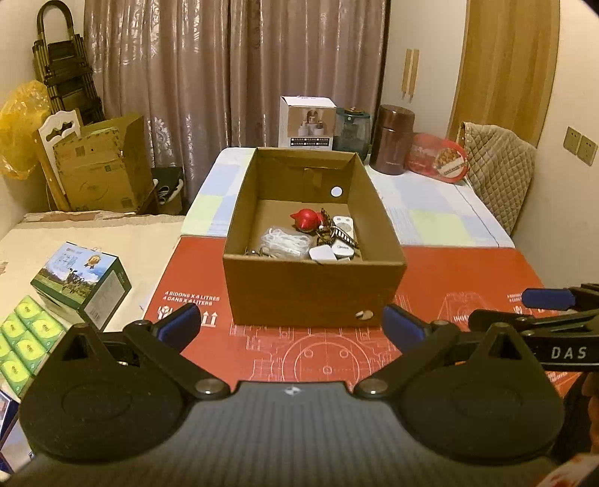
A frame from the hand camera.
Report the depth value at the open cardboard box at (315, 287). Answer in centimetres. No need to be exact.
32
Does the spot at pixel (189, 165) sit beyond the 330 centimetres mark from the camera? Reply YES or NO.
NO
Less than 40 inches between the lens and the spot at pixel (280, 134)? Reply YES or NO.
YES
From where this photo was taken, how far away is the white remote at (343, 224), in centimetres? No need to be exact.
55
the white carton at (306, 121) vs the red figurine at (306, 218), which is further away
white carton
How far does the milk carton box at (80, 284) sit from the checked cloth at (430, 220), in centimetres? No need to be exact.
91
